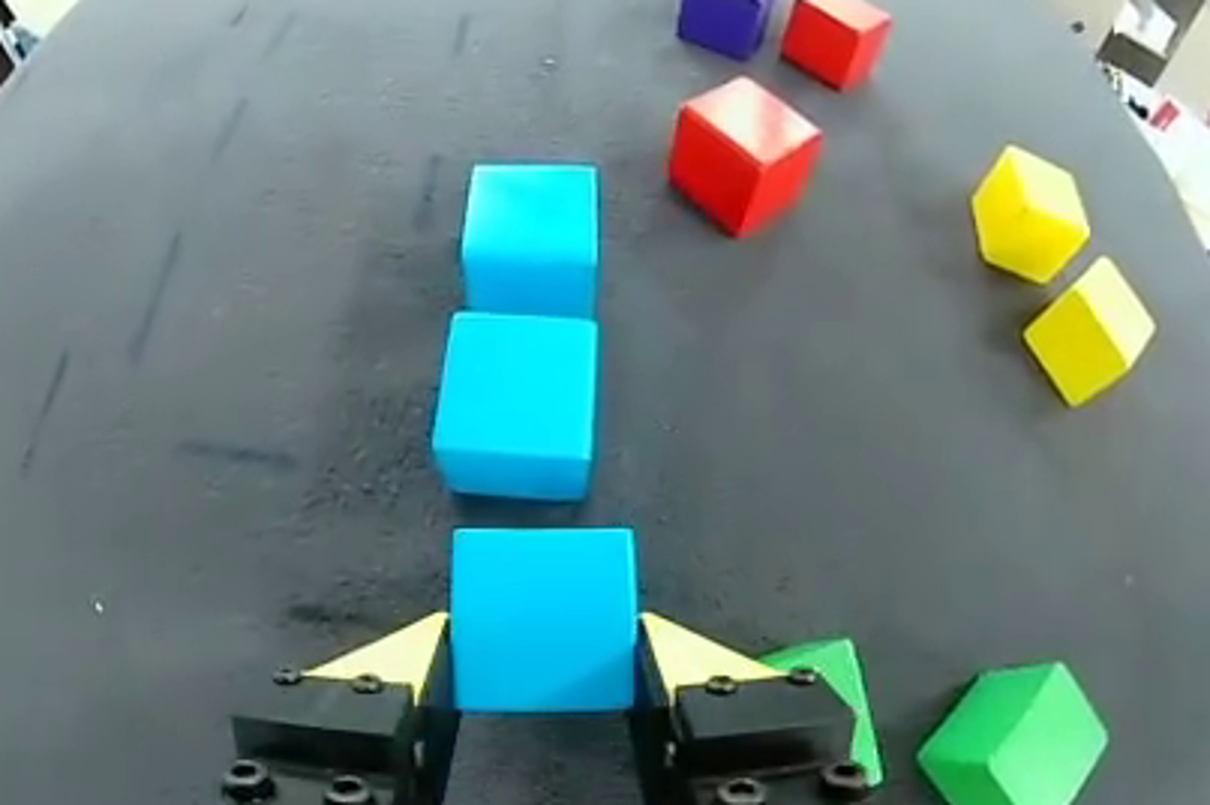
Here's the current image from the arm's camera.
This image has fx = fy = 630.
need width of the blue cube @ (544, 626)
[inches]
approx. 1.2 inches

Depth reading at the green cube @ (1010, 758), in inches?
approx. 3.3 inches

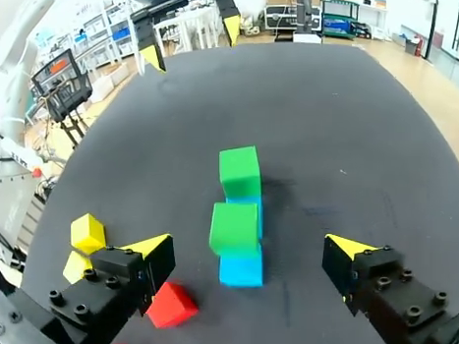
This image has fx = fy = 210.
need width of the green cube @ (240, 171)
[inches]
approx. 1.1 inches

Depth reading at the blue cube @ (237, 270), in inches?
approx. 5.2 inches

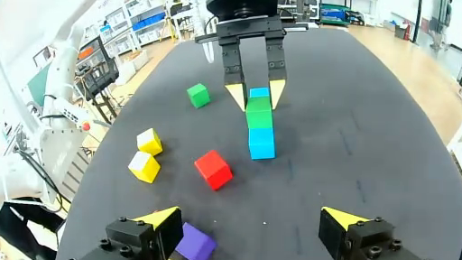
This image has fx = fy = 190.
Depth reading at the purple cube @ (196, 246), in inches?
approx. 5.9 inches

